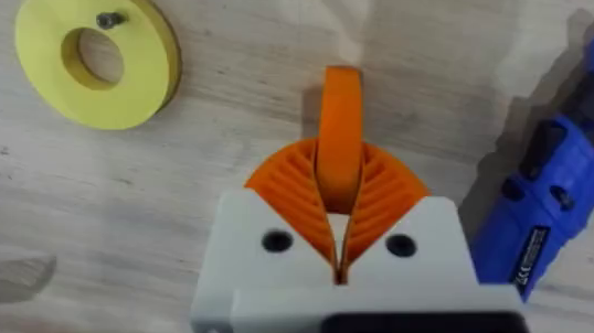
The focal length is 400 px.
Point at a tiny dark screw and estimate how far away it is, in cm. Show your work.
Pixel: (108, 19)
Edge pixels: (96, 20), (125, 20)
Apparent size = 125 - 96 = 29 px
Real size: about 1.5 cm
Depth = focal length * real size / apparent size = 400 * 1.5 / 29 = 20.7 cm
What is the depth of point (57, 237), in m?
0.315
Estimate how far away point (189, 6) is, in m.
0.236
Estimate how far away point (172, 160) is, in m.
0.280
